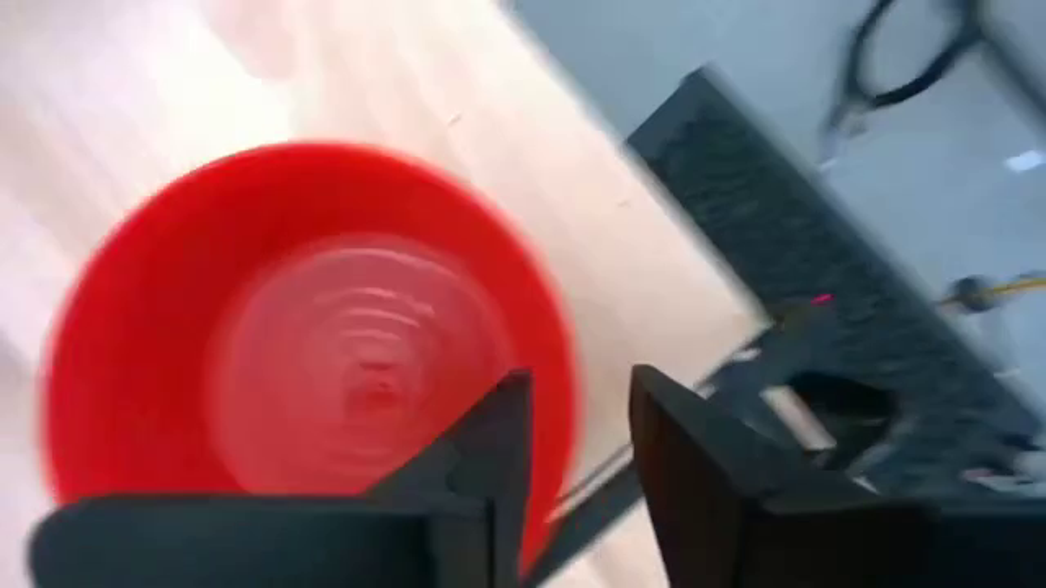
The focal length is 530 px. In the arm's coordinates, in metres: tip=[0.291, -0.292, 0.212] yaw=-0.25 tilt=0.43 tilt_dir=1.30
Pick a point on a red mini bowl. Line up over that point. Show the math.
Red mini bowl: at (314, 301)
Going straight down, the gripper lands at: (572, 380)
Error right in the image ≈ -0.070 m
Error up in the image ≈ 0.019 m
Image right, in the arm's axes = (cos(yaw), sin(yaw)) = (cos(-0.25), sin(-0.25)) = (0.969, -0.247)
Image up, in the arm's axes = (-sin(yaw), cos(yaw)) = (0.247, 0.969)
Move = error right × image right + error up × image up = -0.070 × (0.969, -0.247) + 0.019 × (0.247, 0.969) = (-0.063, 0.036) m
Target = tip + move = (0.291, -0.292) + (-0.063, 0.036) = (0.228, -0.256) m
Distance to move = √((-0.063)² + 0.036²) = 0.073 m
Lined up before moving (within 0.02 m)? 0.073 ≥ 0.02, so no
